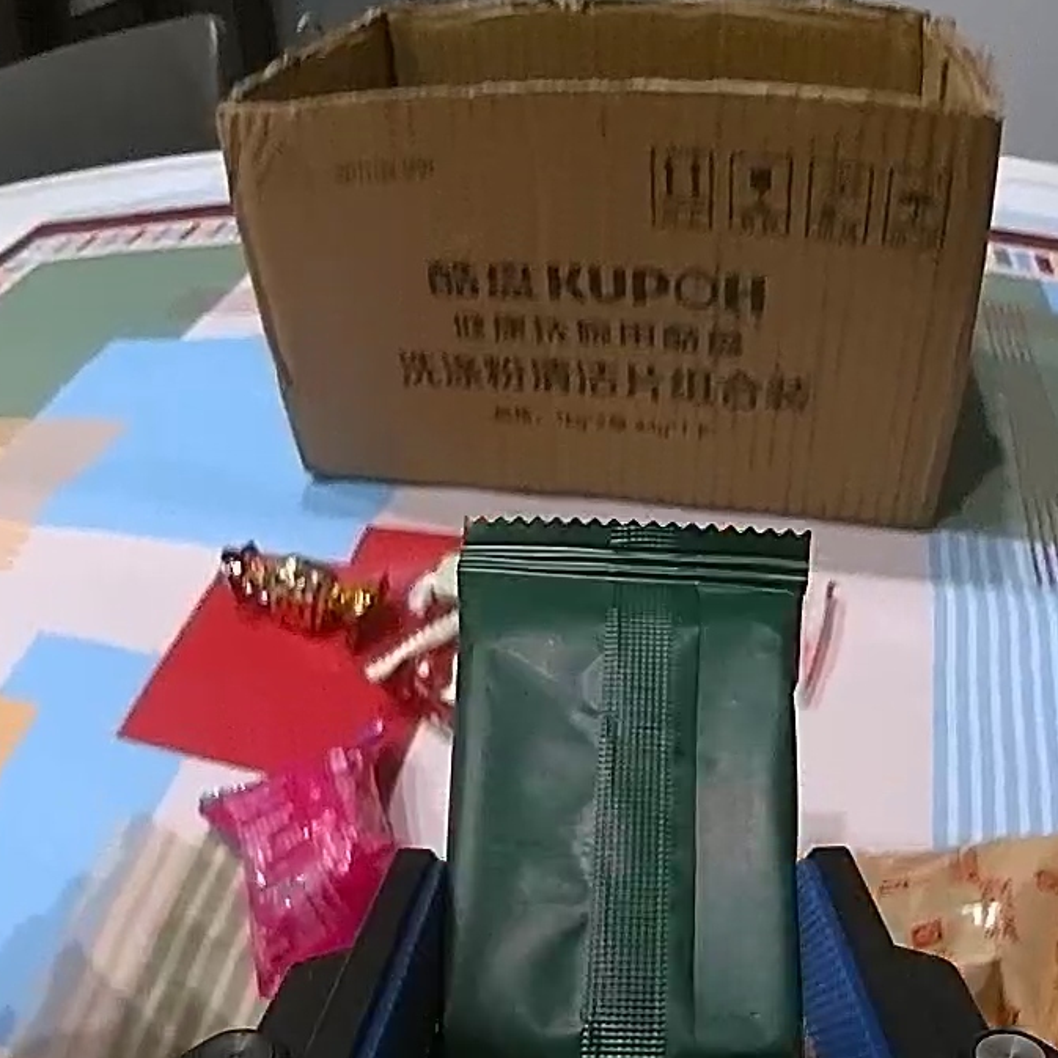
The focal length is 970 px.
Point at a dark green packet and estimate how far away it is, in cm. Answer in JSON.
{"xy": [626, 786], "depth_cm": 11.8}
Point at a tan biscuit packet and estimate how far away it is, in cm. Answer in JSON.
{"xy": [1013, 918], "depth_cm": 17.7}
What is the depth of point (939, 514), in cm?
32.5
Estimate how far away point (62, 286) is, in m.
0.53
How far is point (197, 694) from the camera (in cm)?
28.0
